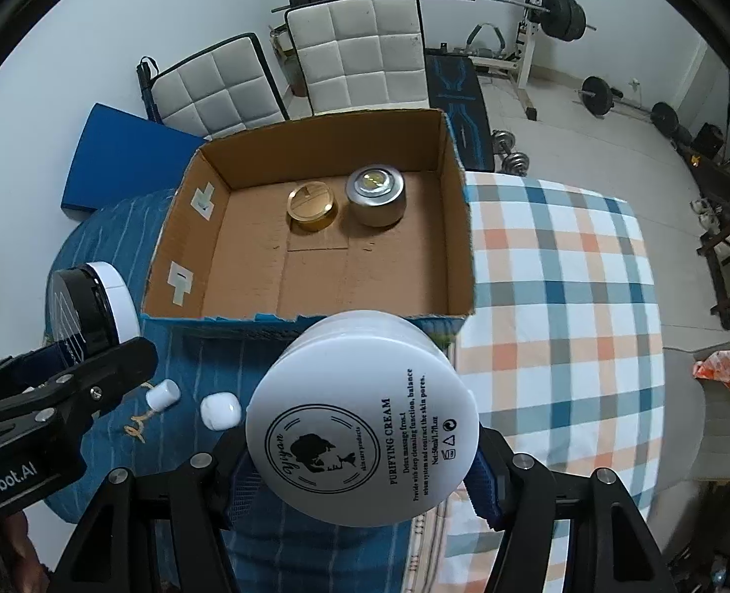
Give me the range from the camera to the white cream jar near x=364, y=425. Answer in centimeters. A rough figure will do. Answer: 8 cm, roughly.
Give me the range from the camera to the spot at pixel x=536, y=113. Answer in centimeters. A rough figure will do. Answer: 134 cm, roughly.
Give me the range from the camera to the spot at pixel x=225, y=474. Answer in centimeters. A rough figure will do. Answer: 7 cm, roughly.
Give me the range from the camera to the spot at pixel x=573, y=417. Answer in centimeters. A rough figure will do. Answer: 27 cm, roughly.
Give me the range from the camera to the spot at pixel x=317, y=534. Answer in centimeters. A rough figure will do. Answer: 26 cm, roughly.
